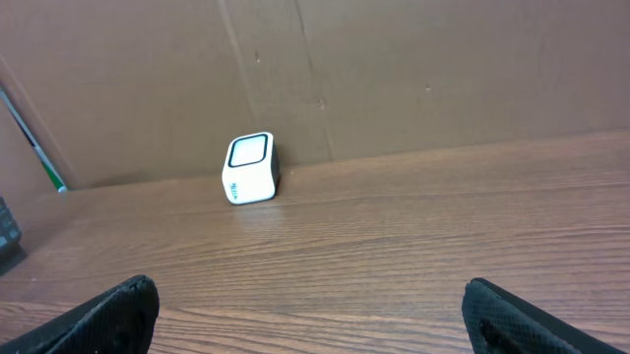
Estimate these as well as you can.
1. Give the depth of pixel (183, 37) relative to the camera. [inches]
24.4 in
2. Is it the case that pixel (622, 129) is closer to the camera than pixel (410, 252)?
no
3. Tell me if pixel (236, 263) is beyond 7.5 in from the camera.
yes
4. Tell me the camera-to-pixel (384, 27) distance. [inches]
20.7 in
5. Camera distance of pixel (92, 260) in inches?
20.4 in
